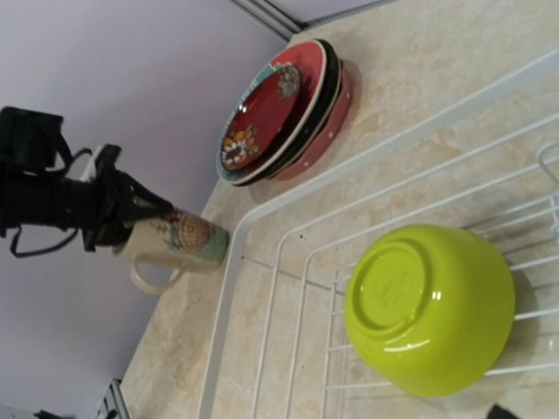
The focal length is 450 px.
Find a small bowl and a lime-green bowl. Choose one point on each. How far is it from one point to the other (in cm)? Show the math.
Small bowl: pixel (260, 117), depth ≈ 58.8 cm
Lime-green bowl: pixel (430, 297), depth ≈ 23.0 cm
Gap across the image ≈ 19.9 cm
Depth gap = 58.8 - 23.0 = 35.8 cm
Straight-line distance = √(gap across the image² + depth gap²) = √(19.9² + 35.8²) = 41.0 cm
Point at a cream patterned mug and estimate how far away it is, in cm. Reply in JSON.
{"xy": [181, 242], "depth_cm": 56.1}
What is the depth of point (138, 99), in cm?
71.5
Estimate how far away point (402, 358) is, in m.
0.23
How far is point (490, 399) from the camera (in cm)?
24.7
